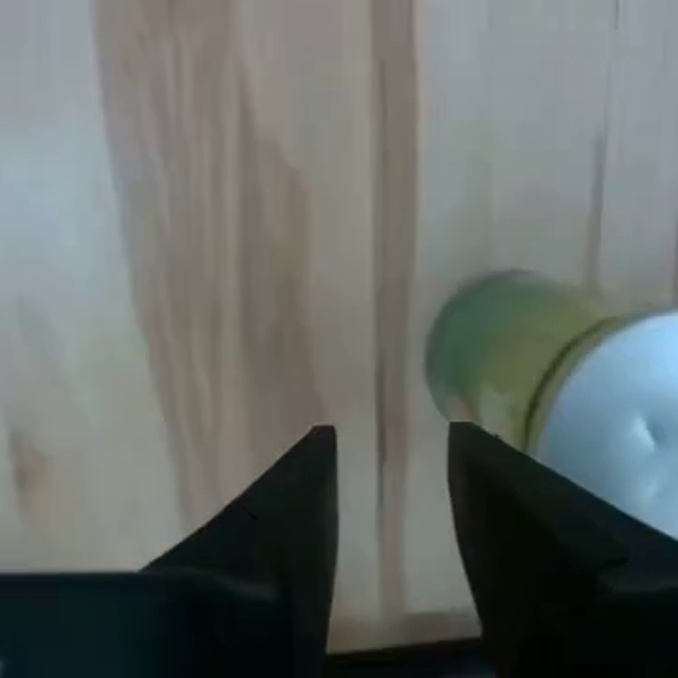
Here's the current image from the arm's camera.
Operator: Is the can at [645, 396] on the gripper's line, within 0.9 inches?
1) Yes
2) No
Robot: 2
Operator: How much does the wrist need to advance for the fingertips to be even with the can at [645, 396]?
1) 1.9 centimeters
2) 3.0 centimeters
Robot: 1
